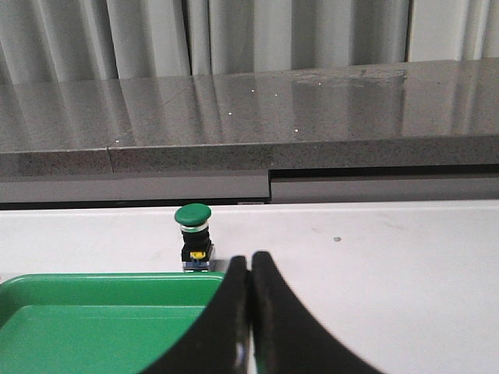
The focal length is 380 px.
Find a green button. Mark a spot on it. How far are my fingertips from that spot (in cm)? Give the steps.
Where the fingertips would meet: at (256, 283), depth ~ 11.7 cm
Green button: at (192, 214), depth ~ 39.7 cm
Ahead = object depth - fingertip depth = 39.7 - 11.7 = 28.0 cm
Right of the fingertips ~ -5.9 cm
Down from the fingertips ~ 0.6 cm
Straight-line distance = sqrt(ahead**2 + right**2 + down**2) = sqrt(28.0**2 + (-5.9)**2 + 0.6**2) = 28.6 cm
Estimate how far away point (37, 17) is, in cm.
102.7
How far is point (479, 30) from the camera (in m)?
0.97
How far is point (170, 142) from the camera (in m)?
0.55
